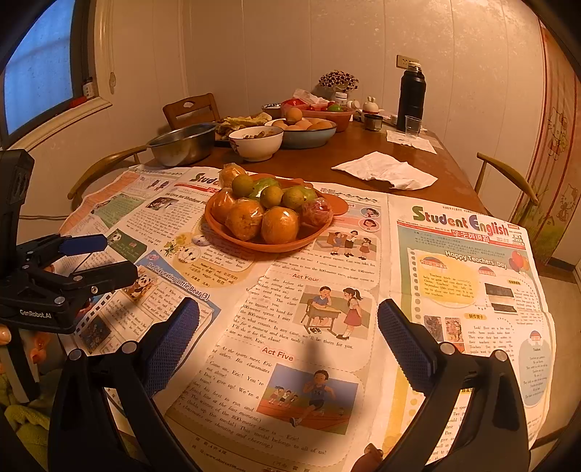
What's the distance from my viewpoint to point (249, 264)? 22.1 centimeters
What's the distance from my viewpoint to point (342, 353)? 14.8 centimeters
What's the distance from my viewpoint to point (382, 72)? 83.4 centimeters
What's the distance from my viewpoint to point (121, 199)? 36.0 centimeters
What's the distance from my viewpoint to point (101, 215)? 31.0 centimeters
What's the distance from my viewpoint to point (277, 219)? 21.3 centimeters
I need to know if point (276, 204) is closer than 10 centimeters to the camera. No
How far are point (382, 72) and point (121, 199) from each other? 123.8 centimeters
